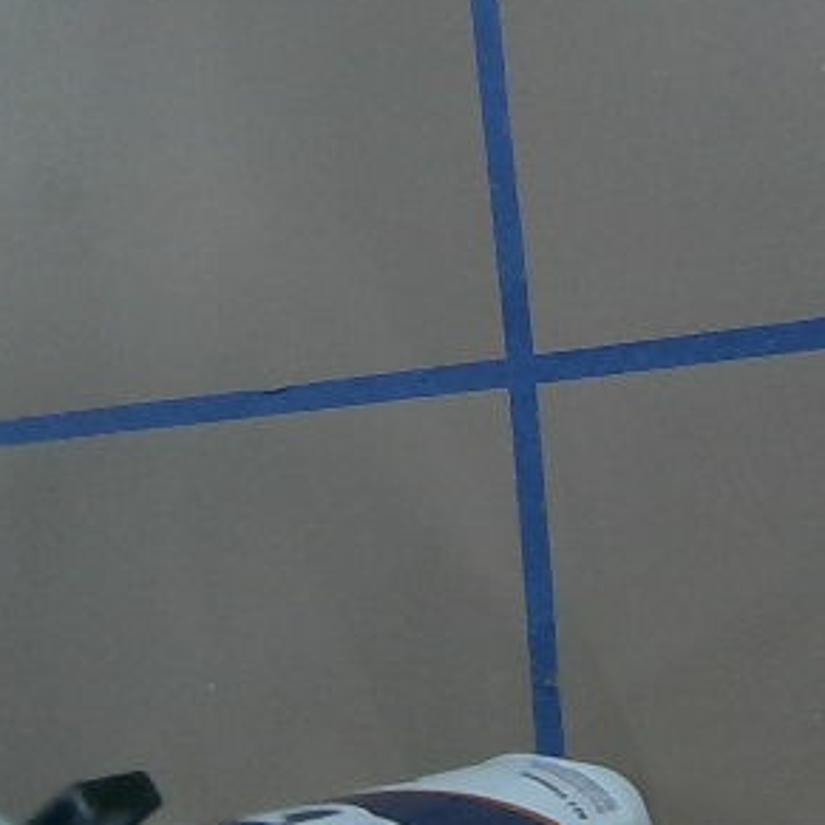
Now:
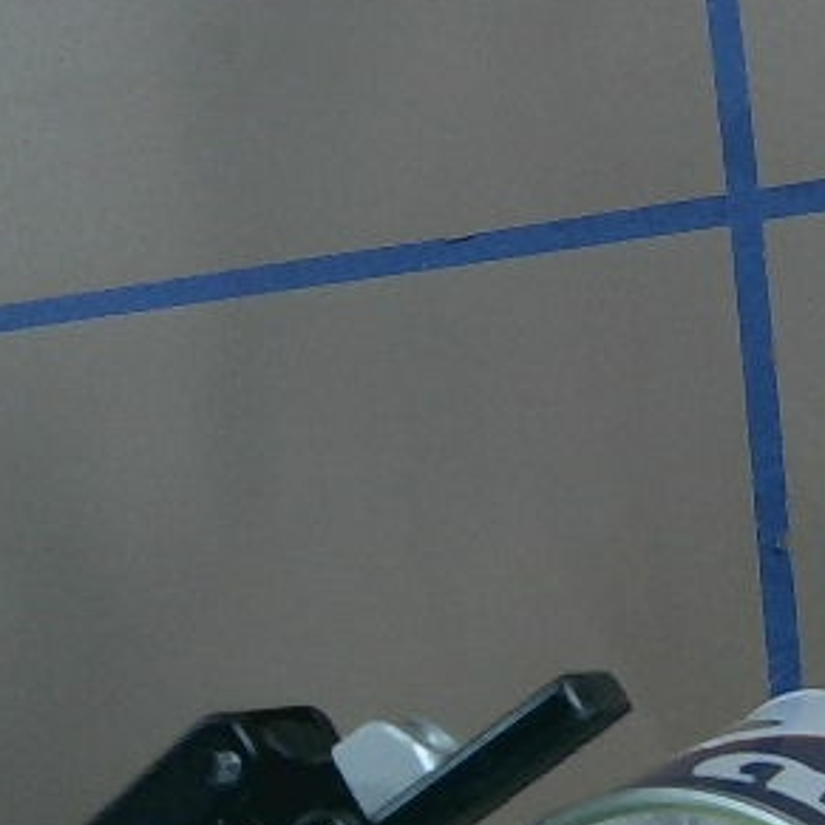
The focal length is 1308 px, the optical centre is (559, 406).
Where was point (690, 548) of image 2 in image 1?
[469, 683]
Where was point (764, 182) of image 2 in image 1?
[538, 350]
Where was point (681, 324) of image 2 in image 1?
[464, 477]
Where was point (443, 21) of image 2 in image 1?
[260, 188]
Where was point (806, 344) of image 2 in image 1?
[571, 499]
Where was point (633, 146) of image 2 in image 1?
[424, 311]
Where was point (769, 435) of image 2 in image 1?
[539, 581]
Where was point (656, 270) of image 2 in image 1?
[443, 427]
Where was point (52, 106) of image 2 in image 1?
out of view
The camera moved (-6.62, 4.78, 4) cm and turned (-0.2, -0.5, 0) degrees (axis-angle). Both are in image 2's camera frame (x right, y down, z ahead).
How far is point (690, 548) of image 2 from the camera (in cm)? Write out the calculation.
In image 1: (469, 683)
Lens distortion: small
Without the rotation = (469, 683) rotated by (0.2, 0.5, 0) degrees = (481, 678)
Shift in x = 481 - 690 = -209 px
Pixels from centre = 481 - 559 = -78 px
Depth = (focal length * move right - pixels from centre * move ahead) / shift = (1308 * (-6.62) - (-78) * 4) / (-209) = (-8658.96 - (-312)) / (-209) = -8346.96 / (-209) = 39.9 cm
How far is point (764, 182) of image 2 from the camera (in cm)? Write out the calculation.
In image 1: (538, 350)
Lens distortion: small
Without the rotation = (538, 350) rotated by (0.2, 0.5, 0) degrees = (549, 345)
Shift in x = 549 - 764 = -215 px
Pixels from centre = 549 - 559 = -10 px
Depth = (focal length * move right - pixels from centre * move ahead) / shift = (1308 * (-6.62) - (-10) * 4) / (-215) = (-8658.96 - (-40)) / (-215) = -8618.96 / (-215) = 40.1 cm
